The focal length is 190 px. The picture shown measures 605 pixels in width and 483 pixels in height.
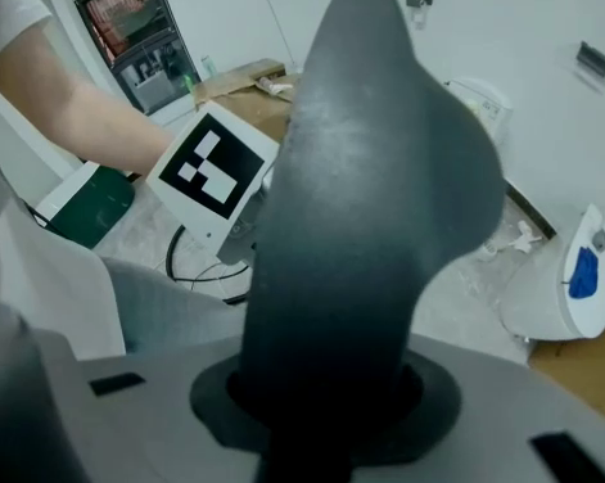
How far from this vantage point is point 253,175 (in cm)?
13.8

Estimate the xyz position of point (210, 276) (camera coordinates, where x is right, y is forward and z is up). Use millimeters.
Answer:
(-538, 1096, -208)

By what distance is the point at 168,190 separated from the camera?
12.0 cm

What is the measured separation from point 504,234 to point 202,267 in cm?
186.4

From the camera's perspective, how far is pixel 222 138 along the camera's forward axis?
0.408ft

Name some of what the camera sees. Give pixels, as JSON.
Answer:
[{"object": "nozzle", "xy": [368, 189]}]

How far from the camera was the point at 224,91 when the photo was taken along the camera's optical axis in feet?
2.688

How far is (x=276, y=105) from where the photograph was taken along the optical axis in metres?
0.940

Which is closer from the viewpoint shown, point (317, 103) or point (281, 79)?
point (317, 103)

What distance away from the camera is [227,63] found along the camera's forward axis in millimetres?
1334

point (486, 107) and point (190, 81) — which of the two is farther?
point (190, 81)

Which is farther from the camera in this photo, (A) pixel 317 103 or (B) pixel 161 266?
(B) pixel 161 266

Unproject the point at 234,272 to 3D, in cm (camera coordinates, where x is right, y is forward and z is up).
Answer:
(-37.1, 104.7, -17.3)

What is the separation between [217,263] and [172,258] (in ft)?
1.248

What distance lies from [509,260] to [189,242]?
6.561 feet

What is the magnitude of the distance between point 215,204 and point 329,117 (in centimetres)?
10.3

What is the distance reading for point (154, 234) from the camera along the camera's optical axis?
1.354 m

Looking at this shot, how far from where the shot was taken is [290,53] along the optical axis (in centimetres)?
145.3
